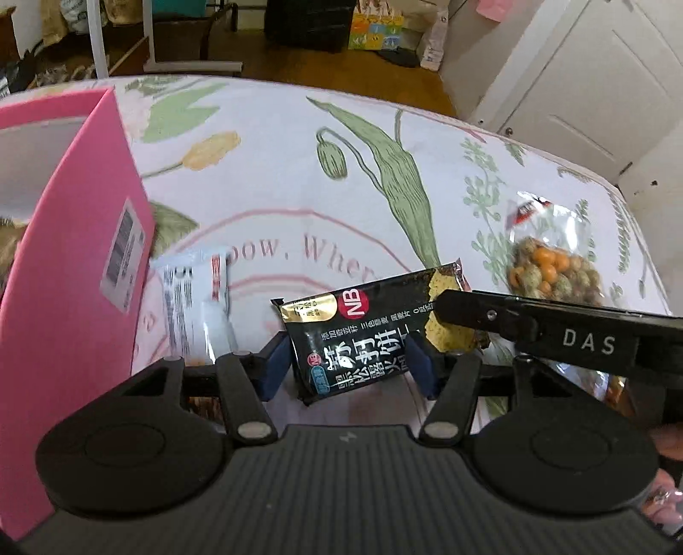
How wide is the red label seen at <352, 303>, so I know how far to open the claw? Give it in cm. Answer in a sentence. A gripper closing on the red label seen at <352, 303> needs an opening of about 1.6 centimeters.
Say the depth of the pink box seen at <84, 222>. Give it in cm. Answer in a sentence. Relative to the camera, the pink box seen at <84, 222> sits at a depth of 8.4 centimeters.
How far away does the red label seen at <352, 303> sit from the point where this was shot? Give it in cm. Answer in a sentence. In camera coordinates, the red label seen at <352, 303> has a depth of 16.0 centimeters.
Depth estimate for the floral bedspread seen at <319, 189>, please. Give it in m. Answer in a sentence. The floral bedspread seen at <319, 189> lies at roughly 0.222 meters from the camera.
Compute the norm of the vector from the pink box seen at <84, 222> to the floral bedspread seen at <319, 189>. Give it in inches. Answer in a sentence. The distance from the pink box seen at <84, 222> to the floral bedspread seen at <319, 189> is 6.4 inches.
